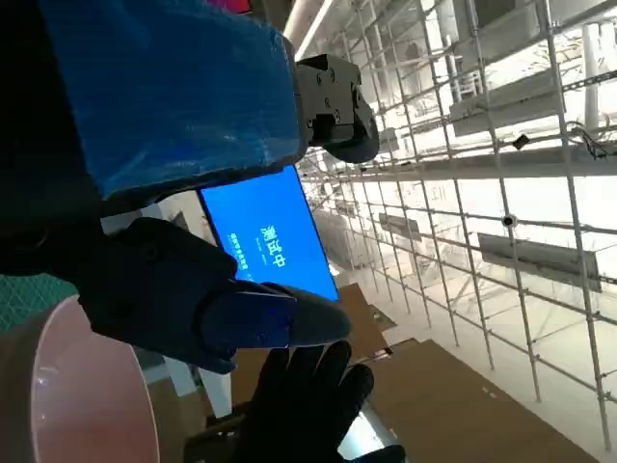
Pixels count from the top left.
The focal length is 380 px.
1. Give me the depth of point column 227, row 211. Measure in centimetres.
around 131.3 cm
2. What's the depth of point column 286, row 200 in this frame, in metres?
around 1.368 m
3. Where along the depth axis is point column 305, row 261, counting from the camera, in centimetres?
around 138.5 cm
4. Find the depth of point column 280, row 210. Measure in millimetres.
around 1361 mm
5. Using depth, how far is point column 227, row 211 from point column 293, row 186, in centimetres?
around 25.5 cm
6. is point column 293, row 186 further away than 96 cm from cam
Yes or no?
yes
